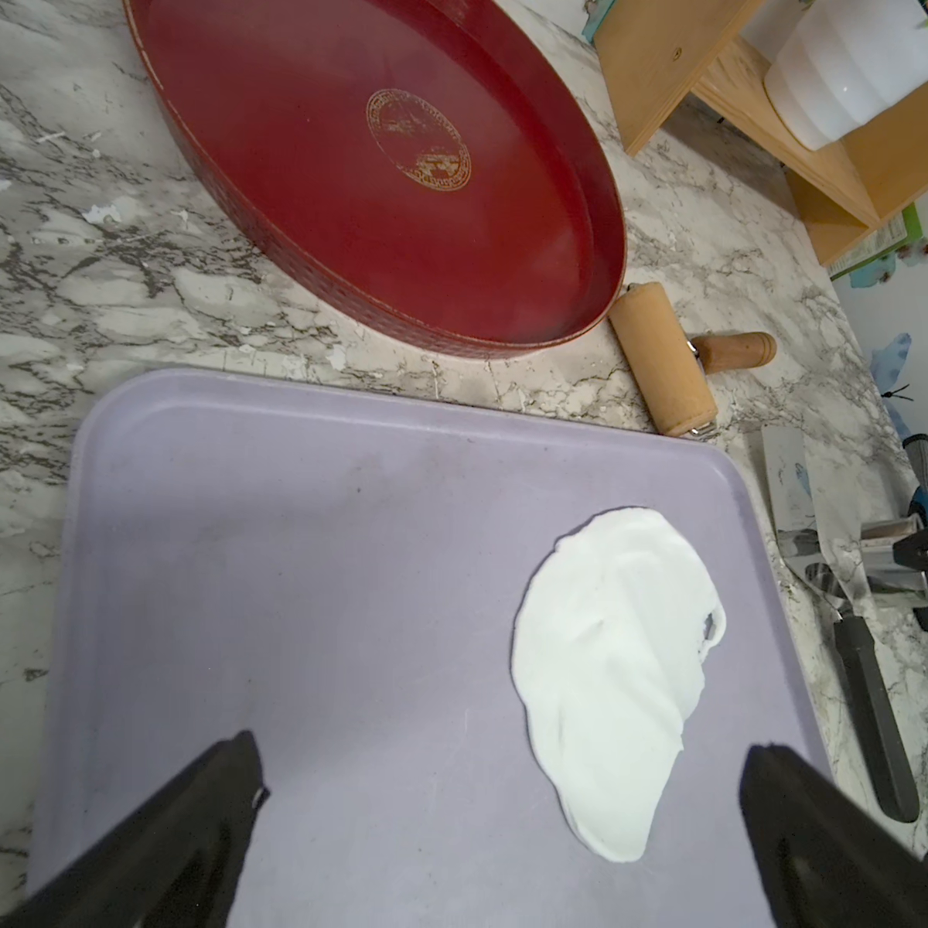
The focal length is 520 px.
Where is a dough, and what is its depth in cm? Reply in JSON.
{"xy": [618, 629], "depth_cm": 27.8}
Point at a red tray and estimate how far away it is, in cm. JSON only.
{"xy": [386, 137], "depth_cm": 30.6}
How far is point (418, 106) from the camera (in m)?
0.33
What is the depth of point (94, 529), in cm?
17.1
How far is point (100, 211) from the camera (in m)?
0.21
